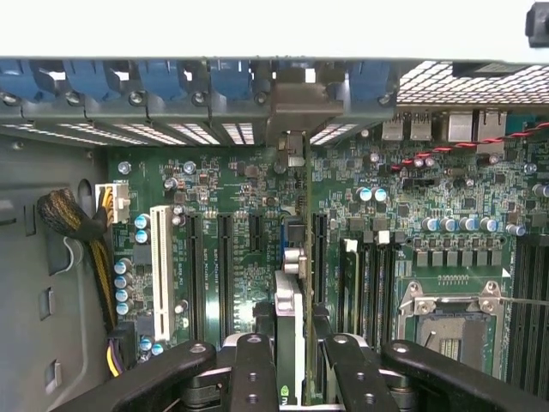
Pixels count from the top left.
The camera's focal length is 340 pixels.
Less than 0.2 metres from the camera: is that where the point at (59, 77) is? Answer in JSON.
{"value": true}
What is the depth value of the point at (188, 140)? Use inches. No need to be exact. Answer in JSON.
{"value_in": 7}
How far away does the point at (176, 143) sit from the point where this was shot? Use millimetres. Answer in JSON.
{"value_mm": 198}
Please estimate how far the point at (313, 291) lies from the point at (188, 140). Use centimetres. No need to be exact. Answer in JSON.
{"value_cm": 12}
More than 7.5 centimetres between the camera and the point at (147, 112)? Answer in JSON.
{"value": true}
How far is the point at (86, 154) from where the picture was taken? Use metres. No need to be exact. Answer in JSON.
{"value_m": 0.20}
